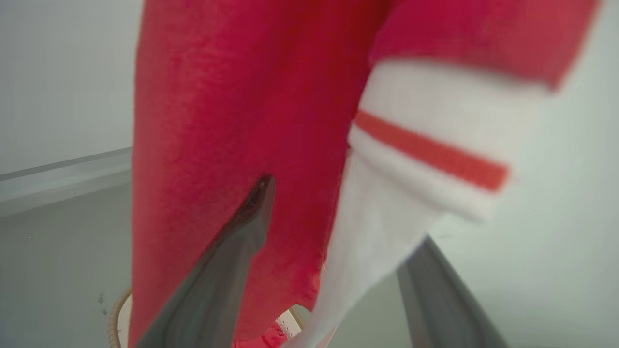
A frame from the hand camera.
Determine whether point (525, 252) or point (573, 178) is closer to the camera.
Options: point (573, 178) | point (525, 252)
point (573, 178)

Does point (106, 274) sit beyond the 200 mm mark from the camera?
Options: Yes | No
Yes

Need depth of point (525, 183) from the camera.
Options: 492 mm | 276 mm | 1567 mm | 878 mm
492 mm

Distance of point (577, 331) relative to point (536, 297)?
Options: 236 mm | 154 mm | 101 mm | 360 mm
101 mm

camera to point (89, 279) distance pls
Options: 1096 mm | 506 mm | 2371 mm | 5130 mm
506 mm

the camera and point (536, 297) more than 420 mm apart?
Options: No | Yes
Yes

